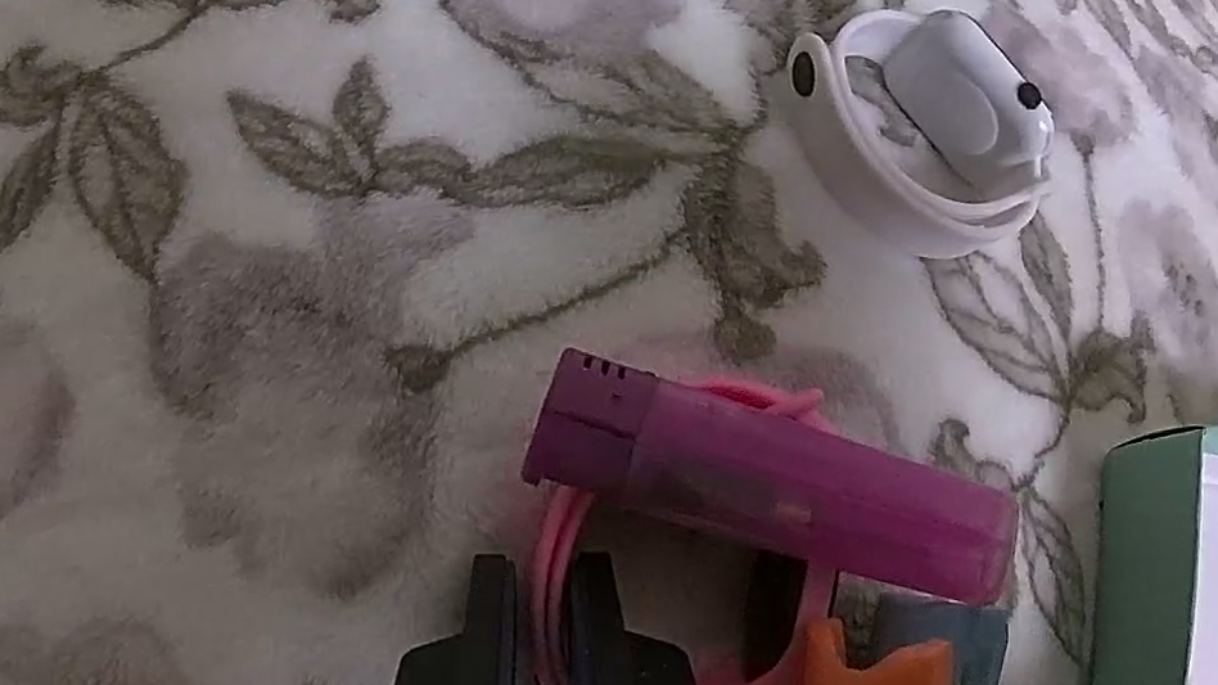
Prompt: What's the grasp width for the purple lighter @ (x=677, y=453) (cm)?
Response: 2.0 centimetres

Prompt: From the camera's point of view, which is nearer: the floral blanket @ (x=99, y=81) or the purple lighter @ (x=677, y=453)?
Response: the purple lighter

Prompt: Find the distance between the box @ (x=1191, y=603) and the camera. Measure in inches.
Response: 4.6 inches

